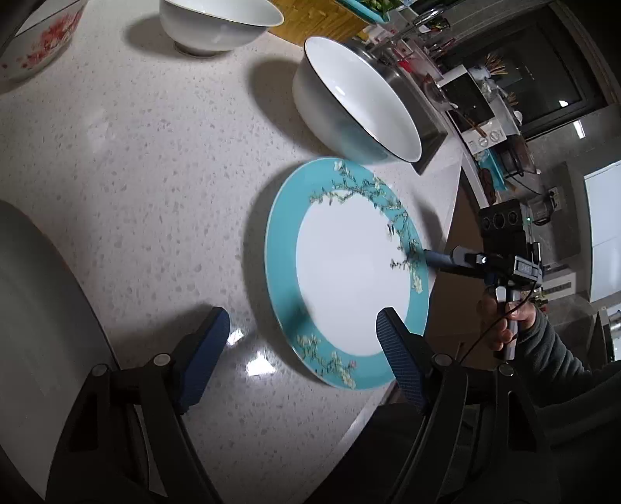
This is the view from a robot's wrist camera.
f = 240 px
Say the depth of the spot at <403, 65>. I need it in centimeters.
Depth: 72.4 cm.

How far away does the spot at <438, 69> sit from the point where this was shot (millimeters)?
788 mm or so.

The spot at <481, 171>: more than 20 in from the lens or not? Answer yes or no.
yes

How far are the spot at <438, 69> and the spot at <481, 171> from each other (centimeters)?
68.5 cm

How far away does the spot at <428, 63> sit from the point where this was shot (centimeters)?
That's 77.1 cm.

